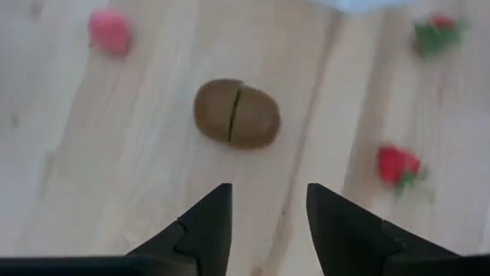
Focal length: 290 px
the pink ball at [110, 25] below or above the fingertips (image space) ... above
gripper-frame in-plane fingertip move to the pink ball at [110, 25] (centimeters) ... 11.5 left; 6.9 up
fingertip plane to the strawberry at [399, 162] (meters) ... 0.117
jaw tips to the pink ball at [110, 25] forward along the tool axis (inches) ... 5.6
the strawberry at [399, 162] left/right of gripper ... right
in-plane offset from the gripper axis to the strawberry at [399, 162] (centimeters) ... 11.3 right; 3.3 down
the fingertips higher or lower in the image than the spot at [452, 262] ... higher
